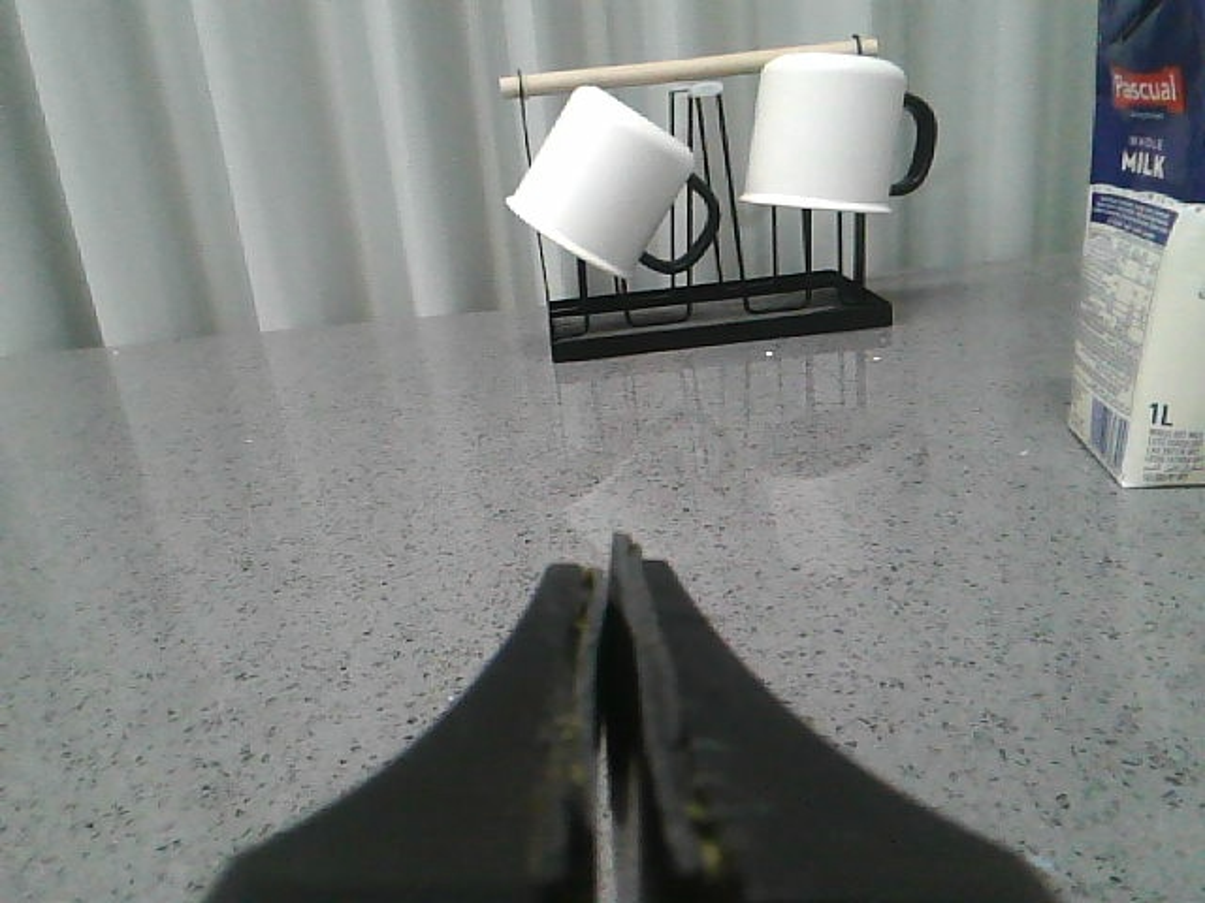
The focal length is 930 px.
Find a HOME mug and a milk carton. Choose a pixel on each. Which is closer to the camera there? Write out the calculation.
HOME mug: pixel (605, 179), depth ≈ 54.1 cm
Milk carton: pixel (1140, 343), depth ≈ 35.2 cm
Compare the depths: 35.2 < 54.1
Closer to the camera: milk carton
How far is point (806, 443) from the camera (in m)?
0.445
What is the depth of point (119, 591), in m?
0.367
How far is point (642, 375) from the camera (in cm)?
56.9
